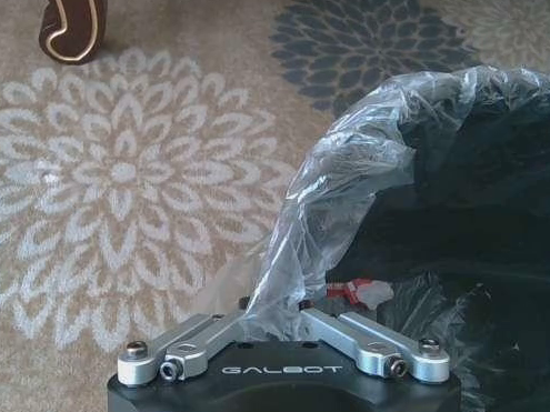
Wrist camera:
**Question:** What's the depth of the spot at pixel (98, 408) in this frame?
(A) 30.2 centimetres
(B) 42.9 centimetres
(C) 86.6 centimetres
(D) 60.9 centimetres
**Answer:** B

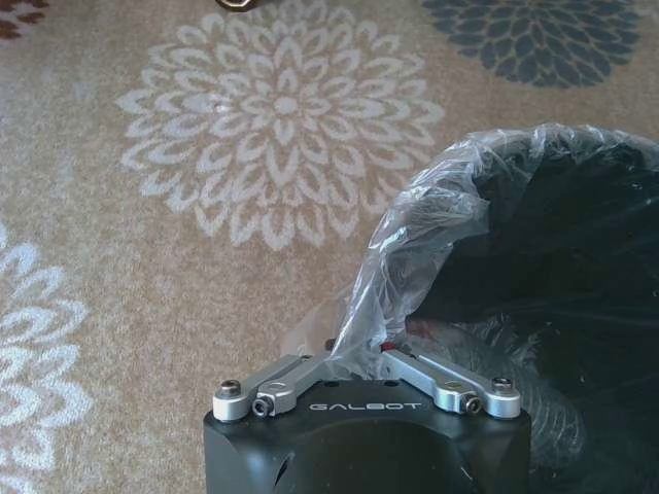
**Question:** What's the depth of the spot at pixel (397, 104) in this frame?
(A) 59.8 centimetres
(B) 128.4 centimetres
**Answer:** A

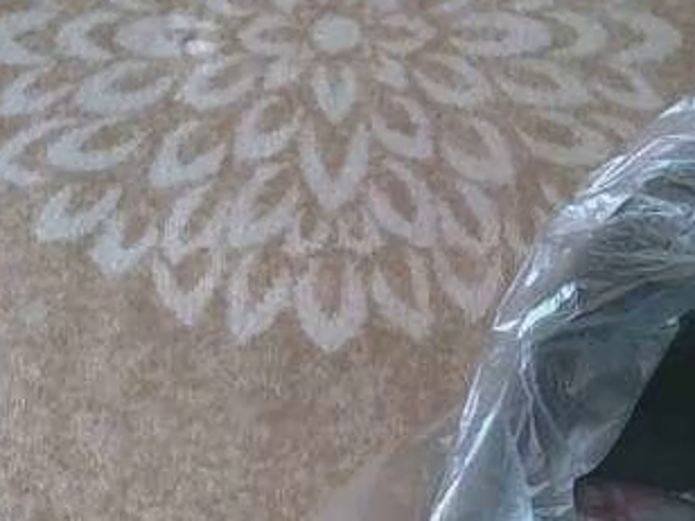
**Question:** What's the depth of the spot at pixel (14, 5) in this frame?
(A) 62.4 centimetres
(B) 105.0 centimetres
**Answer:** A

